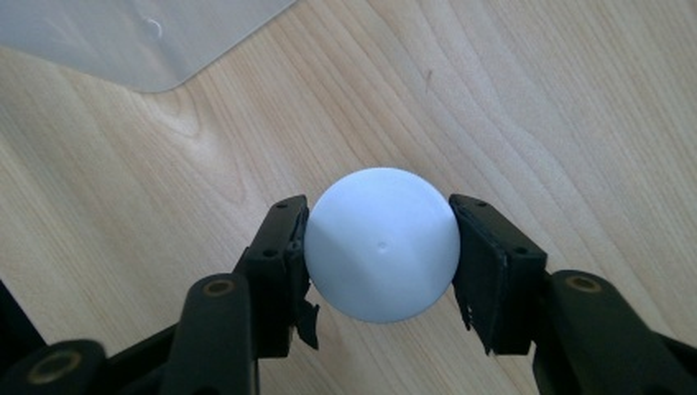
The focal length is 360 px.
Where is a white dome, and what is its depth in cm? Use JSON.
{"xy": [382, 239], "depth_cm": 8.7}
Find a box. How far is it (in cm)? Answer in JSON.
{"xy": [124, 41], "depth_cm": 16.1}
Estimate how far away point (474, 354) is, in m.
0.166
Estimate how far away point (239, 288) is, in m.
0.068
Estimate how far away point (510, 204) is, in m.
0.161
